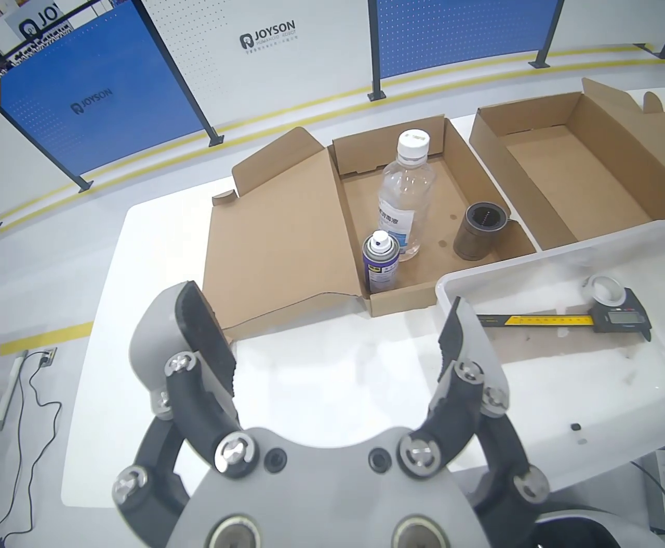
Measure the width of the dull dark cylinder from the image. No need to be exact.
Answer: about 6 cm
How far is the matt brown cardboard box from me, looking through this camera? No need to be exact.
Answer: about 38 cm
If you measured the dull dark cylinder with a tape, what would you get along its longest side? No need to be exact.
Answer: about 8 cm
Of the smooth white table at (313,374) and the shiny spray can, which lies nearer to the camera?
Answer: the shiny spray can
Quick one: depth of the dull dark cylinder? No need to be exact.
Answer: about 31 cm
